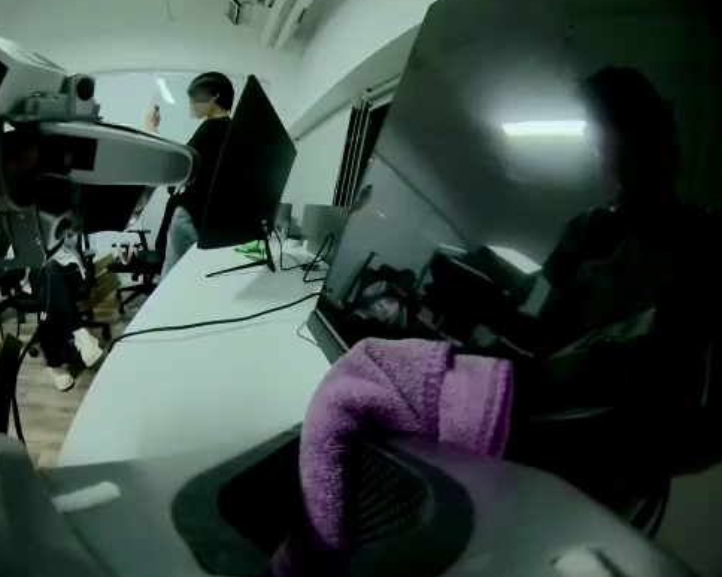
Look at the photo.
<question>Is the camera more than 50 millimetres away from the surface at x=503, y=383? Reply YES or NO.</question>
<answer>YES</answer>
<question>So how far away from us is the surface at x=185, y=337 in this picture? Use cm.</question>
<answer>It's 29.4 centimetres away.</answer>
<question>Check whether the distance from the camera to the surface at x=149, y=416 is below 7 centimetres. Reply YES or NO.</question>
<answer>NO</answer>
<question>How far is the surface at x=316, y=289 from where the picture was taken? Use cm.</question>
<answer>About 65.4 centimetres.</answer>
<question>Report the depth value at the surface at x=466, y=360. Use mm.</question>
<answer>The surface at x=466, y=360 sits about 90 millimetres away.</answer>
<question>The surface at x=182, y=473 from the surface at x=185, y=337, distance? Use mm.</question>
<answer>My estimate is 234 millimetres.</answer>
